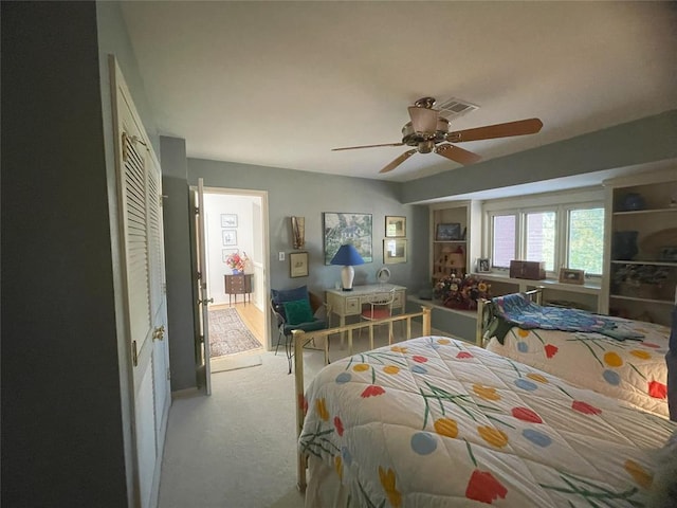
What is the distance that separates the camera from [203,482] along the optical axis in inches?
66.9

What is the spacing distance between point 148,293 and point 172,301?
3.91ft

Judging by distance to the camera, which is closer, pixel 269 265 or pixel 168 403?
pixel 168 403

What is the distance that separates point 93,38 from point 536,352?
316cm

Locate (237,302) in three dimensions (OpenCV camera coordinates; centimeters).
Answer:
(-232, 111, 641)

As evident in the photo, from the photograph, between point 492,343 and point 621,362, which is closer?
point 621,362

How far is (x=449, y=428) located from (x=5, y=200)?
1.64 meters

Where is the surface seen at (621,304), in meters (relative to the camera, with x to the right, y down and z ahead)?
(2.94, 0.52, 2.89)

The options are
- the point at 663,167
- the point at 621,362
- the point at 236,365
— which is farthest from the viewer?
the point at 236,365

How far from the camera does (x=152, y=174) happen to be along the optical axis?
1.93 meters

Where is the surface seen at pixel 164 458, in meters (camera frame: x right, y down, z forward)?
(-1.17, 1.37, 1.87)

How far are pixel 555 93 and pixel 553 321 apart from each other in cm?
186

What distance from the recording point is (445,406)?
47.2 inches

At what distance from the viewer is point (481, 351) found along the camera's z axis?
5.89 ft

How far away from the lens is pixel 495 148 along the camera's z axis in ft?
9.45

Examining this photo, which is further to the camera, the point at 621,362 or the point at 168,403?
the point at 168,403

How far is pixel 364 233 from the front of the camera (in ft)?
14.1

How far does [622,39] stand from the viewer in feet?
4.27

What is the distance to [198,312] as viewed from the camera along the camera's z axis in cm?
277

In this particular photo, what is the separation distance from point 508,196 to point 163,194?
4.15 meters

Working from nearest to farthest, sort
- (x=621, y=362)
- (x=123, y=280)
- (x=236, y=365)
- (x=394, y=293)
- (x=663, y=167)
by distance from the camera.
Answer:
(x=123, y=280) → (x=621, y=362) → (x=663, y=167) → (x=236, y=365) → (x=394, y=293)

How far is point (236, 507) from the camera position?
1.54 metres

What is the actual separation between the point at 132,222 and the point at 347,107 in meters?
1.53
